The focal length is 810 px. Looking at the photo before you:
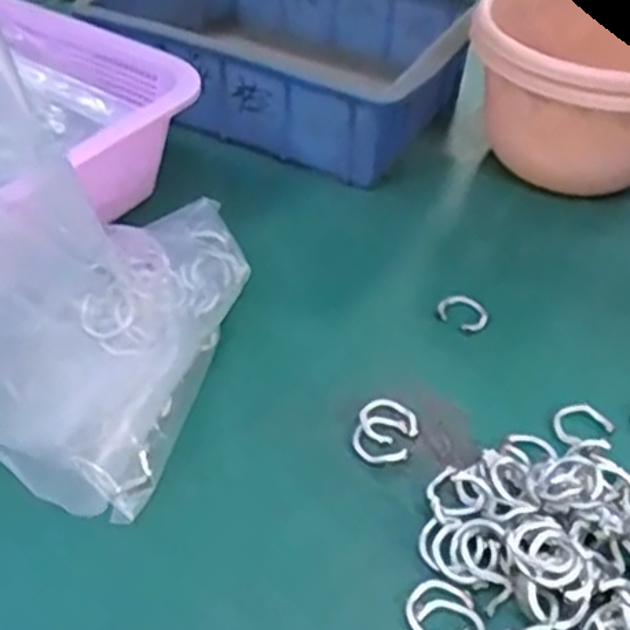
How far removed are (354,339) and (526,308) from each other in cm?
9.7

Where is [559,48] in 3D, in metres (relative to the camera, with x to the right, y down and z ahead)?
(0.165, -0.180, 0.552)

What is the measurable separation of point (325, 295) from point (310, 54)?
28.8 cm

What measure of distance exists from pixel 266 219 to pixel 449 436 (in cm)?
18.3

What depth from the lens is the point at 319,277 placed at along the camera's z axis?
1.499 ft

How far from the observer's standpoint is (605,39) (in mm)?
549

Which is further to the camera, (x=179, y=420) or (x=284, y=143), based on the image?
(x=284, y=143)

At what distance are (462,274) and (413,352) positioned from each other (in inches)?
2.77

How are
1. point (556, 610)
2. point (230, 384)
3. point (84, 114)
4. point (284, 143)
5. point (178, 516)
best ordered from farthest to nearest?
point (284, 143)
point (84, 114)
point (230, 384)
point (178, 516)
point (556, 610)

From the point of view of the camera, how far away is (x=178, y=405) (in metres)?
0.370

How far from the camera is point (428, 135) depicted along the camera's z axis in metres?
0.567

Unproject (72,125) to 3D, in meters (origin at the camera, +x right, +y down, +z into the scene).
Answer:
(-0.135, -0.105, 0.447)

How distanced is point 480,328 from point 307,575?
6.64 inches

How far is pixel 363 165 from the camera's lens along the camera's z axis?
50.7 centimetres

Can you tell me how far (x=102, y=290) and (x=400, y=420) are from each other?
0.482 ft

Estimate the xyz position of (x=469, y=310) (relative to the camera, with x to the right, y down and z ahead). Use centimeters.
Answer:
(8.2, -0.3, 43.7)

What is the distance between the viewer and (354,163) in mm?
508

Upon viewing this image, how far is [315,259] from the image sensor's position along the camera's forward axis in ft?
1.532

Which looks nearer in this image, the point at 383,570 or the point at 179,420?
the point at 383,570

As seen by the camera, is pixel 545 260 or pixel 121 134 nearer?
pixel 121 134

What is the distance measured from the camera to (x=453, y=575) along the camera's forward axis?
32.4 centimetres

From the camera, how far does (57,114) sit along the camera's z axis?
449 mm

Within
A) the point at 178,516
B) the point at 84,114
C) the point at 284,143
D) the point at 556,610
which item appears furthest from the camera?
the point at 284,143
